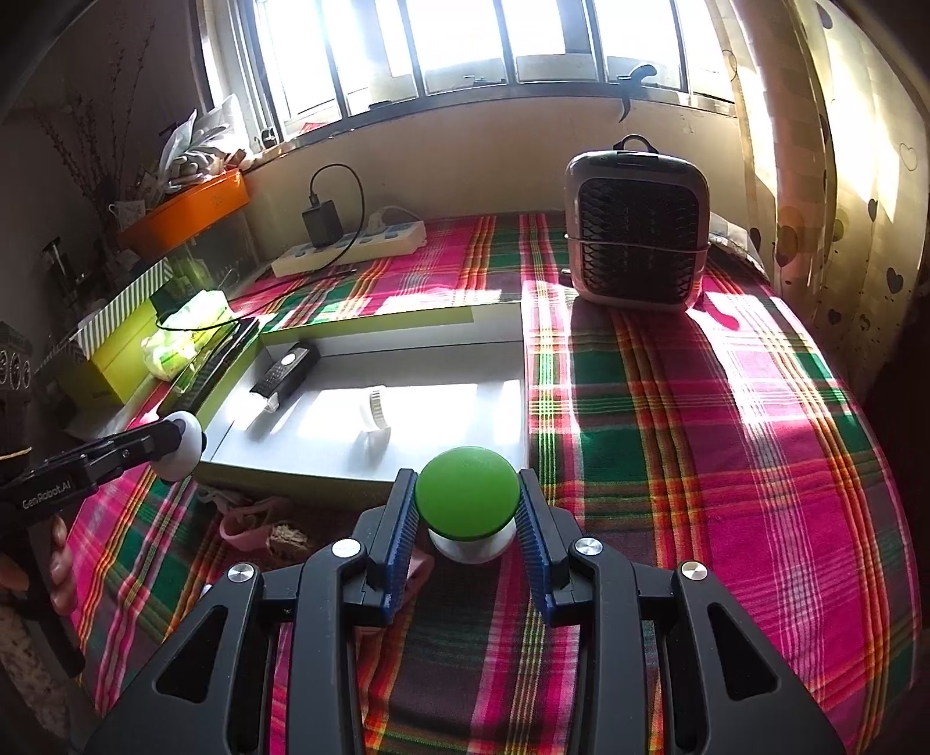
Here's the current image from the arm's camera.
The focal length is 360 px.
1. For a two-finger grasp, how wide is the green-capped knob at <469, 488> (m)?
Probably around 0.033 m.
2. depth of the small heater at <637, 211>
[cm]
The depth is 21.6 cm.
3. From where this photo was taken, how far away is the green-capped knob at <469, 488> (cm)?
The depth is 10.9 cm.
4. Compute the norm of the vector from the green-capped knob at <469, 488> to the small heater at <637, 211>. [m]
About 0.232 m apart.
